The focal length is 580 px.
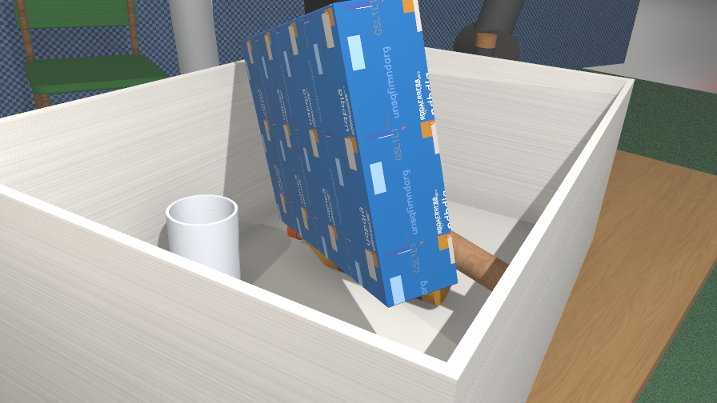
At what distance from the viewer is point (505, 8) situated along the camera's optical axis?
3.303 feet

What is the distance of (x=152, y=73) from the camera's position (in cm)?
209.8

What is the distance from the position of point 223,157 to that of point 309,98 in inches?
10.13

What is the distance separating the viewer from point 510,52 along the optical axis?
1.027 meters

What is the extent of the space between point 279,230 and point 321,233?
245 millimetres

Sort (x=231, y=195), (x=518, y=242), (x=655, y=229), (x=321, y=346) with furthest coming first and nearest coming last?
1. (x=655, y=229)
2. (x=518, y=242)
3. (x=231, y=195)
4. (x=321, y=346)

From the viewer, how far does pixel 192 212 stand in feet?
1.994

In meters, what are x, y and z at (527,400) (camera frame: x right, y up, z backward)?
(0.149, -0.175, -0.505)

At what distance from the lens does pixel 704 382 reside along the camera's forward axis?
1.442 m

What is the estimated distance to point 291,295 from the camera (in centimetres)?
62.3

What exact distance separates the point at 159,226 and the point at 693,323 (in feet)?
5.305

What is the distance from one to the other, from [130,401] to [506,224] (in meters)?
0.583

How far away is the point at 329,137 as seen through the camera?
424 millimetres

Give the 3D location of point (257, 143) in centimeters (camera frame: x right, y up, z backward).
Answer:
(-12.7, 7.3, -72.1)

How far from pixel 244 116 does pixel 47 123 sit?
250 millimetres

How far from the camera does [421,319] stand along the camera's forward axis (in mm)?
597

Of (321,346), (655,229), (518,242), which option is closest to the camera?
(321,346)

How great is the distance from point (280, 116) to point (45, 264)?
266 millimetres

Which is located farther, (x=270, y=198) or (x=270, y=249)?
(x=270, y=198)

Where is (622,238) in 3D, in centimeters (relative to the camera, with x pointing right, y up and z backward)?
(36.3, -5.1, -79.0)

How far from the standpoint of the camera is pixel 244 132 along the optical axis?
69.3 cm

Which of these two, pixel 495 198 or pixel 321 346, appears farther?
pixel 495 198
